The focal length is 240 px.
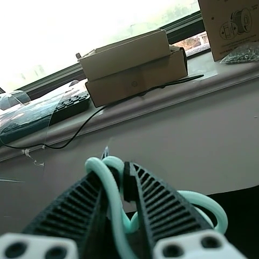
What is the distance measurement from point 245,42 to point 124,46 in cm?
22.7

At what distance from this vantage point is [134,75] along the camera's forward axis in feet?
1.43

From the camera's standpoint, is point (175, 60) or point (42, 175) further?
point (42, 175)

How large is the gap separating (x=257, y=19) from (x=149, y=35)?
19.7 centimetres

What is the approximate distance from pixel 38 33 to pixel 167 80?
620 millimetres

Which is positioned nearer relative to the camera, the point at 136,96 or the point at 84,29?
the point at 136,96

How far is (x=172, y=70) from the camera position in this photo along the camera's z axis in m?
0.43

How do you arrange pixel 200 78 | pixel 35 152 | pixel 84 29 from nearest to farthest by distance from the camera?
pixel 200 78
pixel 35 152
pixel 84 29

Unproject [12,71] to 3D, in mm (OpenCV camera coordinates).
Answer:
(-445, -222, 951)

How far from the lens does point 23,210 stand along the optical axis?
0.67m

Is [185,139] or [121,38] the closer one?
[185,139]

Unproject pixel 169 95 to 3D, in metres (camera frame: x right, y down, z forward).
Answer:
(0.069, -0.058, 0.415)

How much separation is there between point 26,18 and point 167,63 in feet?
2.08

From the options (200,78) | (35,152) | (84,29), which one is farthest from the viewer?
(84,29)

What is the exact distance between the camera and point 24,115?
22.67 inches

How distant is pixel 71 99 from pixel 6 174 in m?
0.25

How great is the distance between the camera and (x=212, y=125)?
448 millimetres

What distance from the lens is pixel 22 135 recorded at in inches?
21.03

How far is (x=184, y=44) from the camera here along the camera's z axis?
755mm

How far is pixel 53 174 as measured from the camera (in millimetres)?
585

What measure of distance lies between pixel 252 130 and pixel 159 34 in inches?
9.43

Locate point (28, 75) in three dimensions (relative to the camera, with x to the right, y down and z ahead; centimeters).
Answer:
(-38.8, -20.8, 95.5)

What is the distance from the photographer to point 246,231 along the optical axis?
0.44 m
